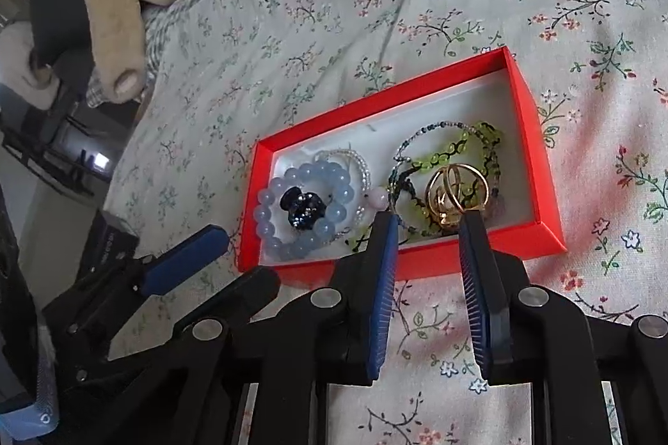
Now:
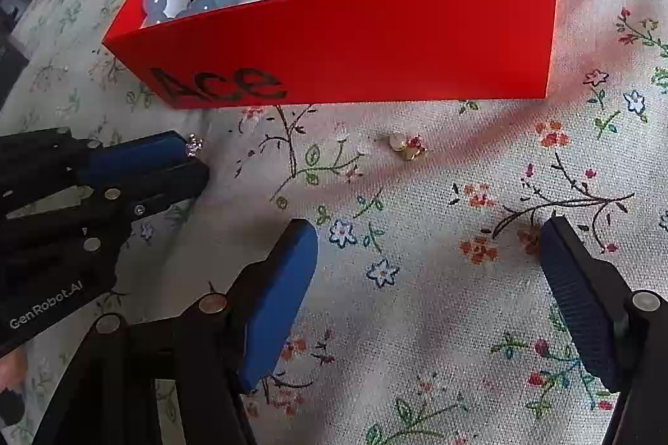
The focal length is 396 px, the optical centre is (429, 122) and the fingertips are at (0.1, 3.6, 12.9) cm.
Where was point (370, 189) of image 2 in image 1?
[461, 338]
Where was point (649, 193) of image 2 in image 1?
[649, 301]
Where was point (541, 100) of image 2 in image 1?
[562, 253]
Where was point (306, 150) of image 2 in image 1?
[413, 316]
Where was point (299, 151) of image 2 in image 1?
[408, 317]
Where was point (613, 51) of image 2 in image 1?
[613, 196]
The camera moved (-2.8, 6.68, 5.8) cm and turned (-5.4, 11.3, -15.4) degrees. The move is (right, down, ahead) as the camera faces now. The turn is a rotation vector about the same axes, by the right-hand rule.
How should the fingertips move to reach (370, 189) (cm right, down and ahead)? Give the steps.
In image 1: (461, 338)
Lens distortion: too large to triangulate
Depth by eye: about 13.2 cm
Right of the camera = (x - centre x) * depth / focal length = (370 - 429) * 13.2 / 396 = -2.0 cm
Down from the camera = (y - centre y) * depth / focal length = (189 - 122) * 13.2 / 396 = 2.2 cm
From the fingertips = (right, down, depth) - fingertips = (-2.0, 2.2, 13.2) - (0.1, 3.6, 12.9) = (-2.1, -1.4, 0.3) cm
Between the fingers? maybe
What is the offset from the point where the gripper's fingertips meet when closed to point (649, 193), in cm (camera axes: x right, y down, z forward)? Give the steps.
In image 1: (649, 301)
Lens distortion: too large to triangulate
Depth by eye: about 11.9 cm
Right of the camera: about 7.5 cm
Down from the camera: about 2.4 cm
From the fingertips = (right, down, depth) - fingertips = (7.5, 2.4, 11.9) - (0.1, 3.6, 12.9) = (7.4, -1.2, -1.0) cm
Between the fingers? no
